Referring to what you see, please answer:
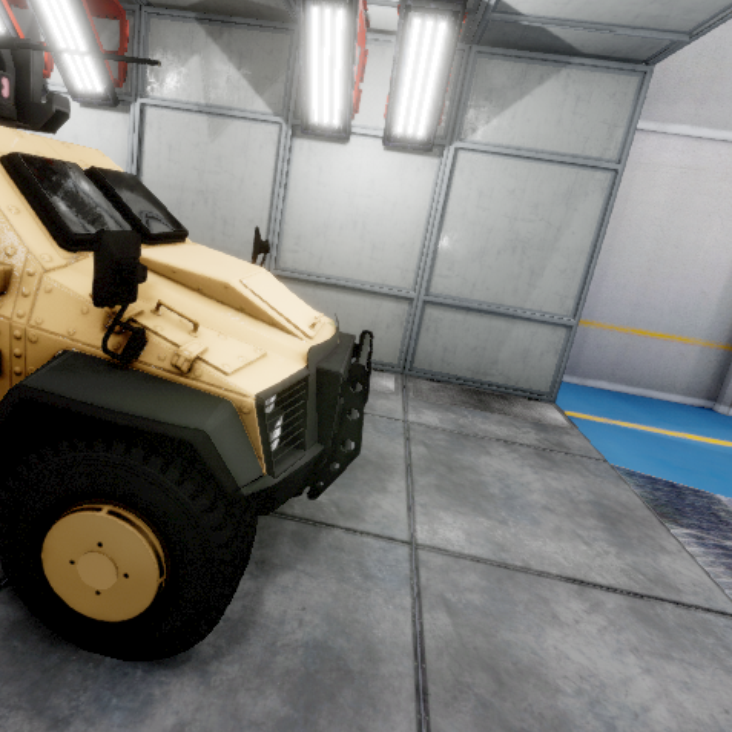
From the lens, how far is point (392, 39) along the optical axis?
18.3 ft

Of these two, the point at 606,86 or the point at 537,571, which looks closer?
the point at 537,571

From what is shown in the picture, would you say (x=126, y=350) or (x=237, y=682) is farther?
(x=237, y=682)

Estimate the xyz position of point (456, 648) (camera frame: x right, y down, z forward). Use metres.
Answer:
(0.42, 1.36, 2.50)

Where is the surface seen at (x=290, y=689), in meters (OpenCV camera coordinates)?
(-0.32, 1.34, 2.09)

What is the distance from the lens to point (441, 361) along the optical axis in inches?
263

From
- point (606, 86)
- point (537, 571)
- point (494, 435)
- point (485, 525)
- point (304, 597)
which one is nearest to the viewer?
point (304, 597)

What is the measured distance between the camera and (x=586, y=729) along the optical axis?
2247mm

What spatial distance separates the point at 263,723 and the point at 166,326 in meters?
1.62

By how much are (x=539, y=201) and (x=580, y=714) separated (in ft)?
17.3

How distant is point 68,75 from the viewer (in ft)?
18.2

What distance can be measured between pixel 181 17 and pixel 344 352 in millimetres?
5485

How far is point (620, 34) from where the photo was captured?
4.87 meters

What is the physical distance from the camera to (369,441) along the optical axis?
4508 millimetres

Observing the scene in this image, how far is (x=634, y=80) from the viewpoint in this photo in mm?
5657

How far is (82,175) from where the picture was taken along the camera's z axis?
8.24ft

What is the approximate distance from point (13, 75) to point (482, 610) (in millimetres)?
4059

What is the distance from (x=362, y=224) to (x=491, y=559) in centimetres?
434

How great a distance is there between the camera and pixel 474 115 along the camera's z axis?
5818mm

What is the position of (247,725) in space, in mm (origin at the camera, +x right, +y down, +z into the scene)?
(-461, 1372, 1915)

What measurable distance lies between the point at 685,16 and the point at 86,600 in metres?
6.17

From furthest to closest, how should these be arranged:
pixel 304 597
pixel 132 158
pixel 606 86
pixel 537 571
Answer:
pixel 132 158, pixel 606 86, pixel 537 571, pixel 304 597

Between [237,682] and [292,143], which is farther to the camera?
[292,143]
